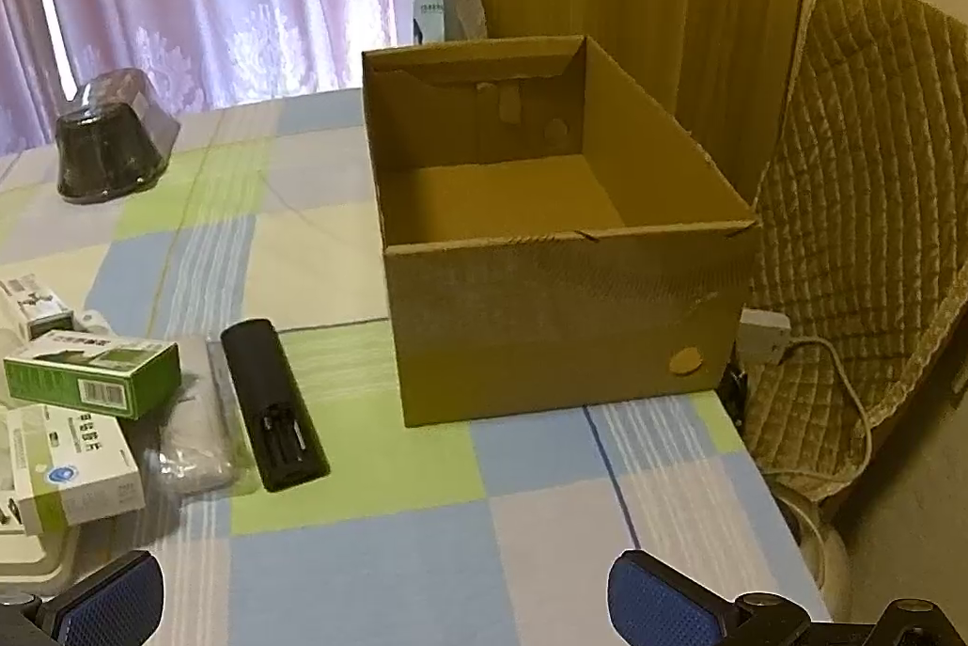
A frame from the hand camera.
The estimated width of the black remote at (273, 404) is 4.0 centimeters.
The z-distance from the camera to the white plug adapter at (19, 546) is 35.5 centimeters.
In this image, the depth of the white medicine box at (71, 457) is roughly 37.0 centimeters.
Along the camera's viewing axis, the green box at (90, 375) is 41.0 centimeters out.
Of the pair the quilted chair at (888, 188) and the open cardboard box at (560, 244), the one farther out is the quilted chair.
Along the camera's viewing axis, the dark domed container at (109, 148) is 66.8 centimeters out.
